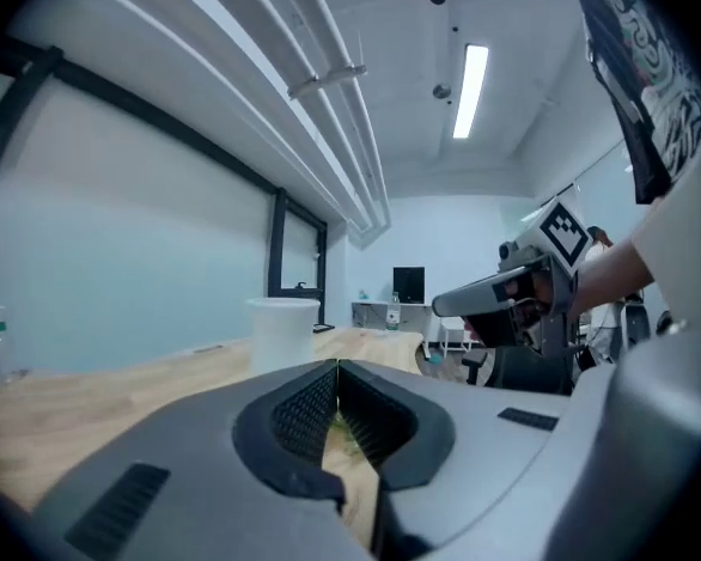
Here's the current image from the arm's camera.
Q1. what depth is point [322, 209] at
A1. about 1.84 m

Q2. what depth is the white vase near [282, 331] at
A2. about 0.16 m

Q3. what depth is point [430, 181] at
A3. about 2.93 m

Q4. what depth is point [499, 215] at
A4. about 2.57 m

